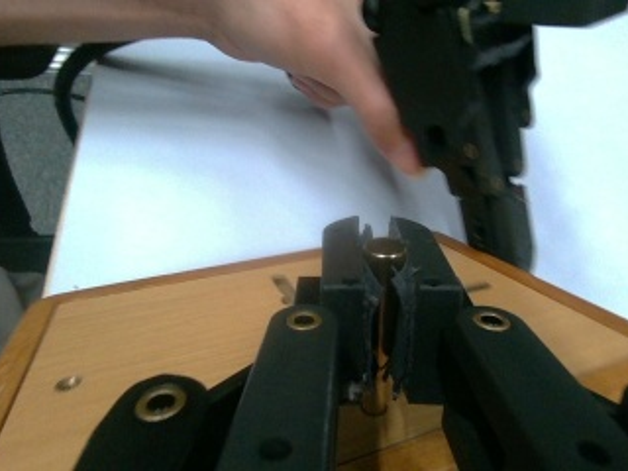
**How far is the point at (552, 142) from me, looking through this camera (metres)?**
around 0.271 metres

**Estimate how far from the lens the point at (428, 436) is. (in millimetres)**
around 81 millimetres

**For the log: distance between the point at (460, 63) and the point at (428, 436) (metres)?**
around 0.113 metres

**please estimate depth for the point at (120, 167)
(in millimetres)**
around 224 millimetres

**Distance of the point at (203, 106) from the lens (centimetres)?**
around 25.2 centimetres

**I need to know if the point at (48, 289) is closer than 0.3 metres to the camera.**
yep

